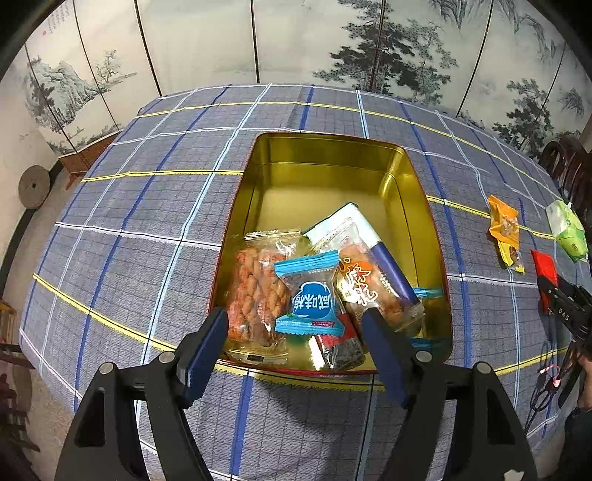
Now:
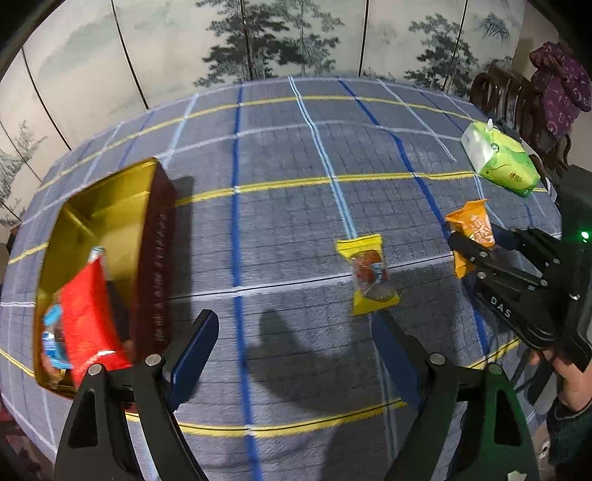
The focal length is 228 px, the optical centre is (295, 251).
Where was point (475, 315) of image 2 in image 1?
[549, 325]
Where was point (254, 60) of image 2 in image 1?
[378, 72]
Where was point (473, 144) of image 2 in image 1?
[554, 216]
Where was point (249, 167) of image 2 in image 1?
[447, 186]
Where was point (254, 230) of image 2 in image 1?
[464, 237]
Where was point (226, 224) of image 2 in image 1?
[447, 225]
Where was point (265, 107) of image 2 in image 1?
[434, 135]
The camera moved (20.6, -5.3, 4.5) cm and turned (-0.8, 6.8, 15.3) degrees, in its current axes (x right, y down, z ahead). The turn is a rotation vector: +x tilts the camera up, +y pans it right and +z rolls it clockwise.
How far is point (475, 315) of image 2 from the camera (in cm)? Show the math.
Same point in image 1: (549, 325)
Lens distortion: too large to triangulate
Estimated depth ≈ 15.7 cm
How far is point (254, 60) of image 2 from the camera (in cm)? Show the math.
Same point in image 1: (378, 72)
Lens distortion: too large to triangulate
Estimated depth ≈ 63.5 cm
